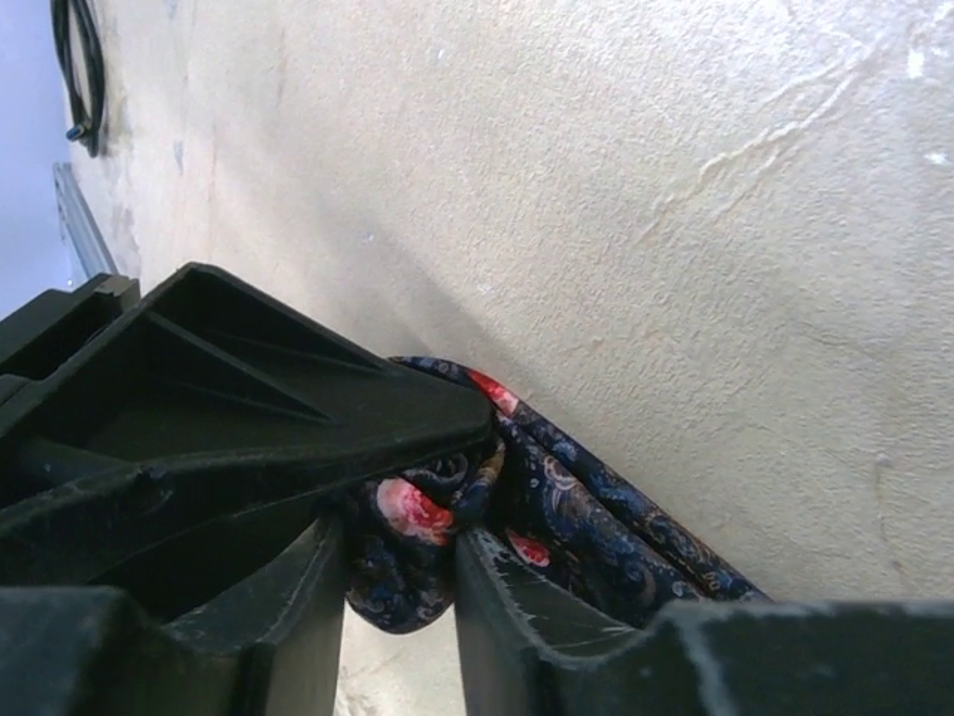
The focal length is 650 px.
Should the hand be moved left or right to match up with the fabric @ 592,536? right
